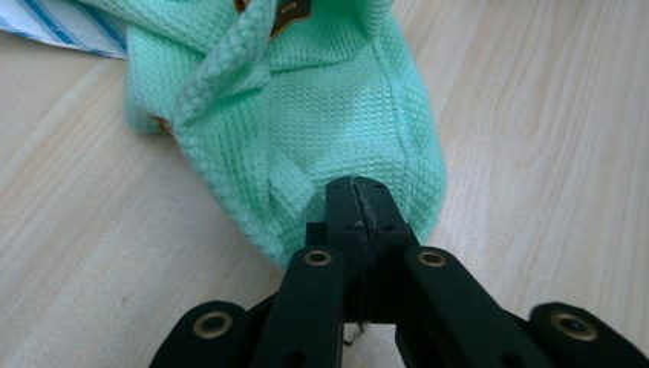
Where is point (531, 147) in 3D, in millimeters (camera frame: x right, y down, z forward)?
(86, -15, 137)

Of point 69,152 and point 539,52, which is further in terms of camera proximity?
point 539,52

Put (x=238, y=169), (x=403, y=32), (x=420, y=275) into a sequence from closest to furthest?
(x=420, y=275) < (x=238, y=169) < (x=403, y=32)

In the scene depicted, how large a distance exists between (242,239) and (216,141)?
32 mm

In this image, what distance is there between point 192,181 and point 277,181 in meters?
0.037

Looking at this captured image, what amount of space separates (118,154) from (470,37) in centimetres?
15.4

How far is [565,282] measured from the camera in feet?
0.396

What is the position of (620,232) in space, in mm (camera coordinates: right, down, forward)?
(118, 19, 131)

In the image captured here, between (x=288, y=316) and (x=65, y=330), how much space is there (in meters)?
0.080

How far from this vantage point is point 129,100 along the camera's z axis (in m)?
0.094

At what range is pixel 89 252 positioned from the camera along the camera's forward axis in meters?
0.101

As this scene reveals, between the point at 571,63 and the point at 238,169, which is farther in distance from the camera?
the point at 571,63

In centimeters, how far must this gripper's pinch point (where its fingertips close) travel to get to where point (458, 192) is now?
4.3

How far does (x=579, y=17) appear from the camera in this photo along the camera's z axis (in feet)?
0.549

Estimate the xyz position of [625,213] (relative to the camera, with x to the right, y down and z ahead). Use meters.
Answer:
(0.122, 0.012, 0.134)

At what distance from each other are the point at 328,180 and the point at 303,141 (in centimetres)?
1.4

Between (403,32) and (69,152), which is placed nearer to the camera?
(69,152)

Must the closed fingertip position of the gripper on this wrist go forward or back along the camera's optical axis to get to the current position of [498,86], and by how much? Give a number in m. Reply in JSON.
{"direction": "forward", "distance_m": 0.032}

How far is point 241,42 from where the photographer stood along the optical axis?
0.075 m

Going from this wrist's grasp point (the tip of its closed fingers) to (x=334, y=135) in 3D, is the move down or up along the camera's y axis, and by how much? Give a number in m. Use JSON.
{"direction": "up", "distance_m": 0.022}

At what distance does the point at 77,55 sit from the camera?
0.397ft

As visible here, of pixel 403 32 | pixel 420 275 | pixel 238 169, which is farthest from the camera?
pixel 403 32

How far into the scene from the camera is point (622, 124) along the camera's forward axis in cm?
14.9

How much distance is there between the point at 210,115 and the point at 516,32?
0.151 metres

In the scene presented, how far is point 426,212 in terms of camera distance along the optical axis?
100mm

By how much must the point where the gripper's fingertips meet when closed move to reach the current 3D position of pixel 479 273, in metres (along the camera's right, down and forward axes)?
(0.045, 0.024, 0.004)

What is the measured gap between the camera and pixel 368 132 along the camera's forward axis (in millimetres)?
105
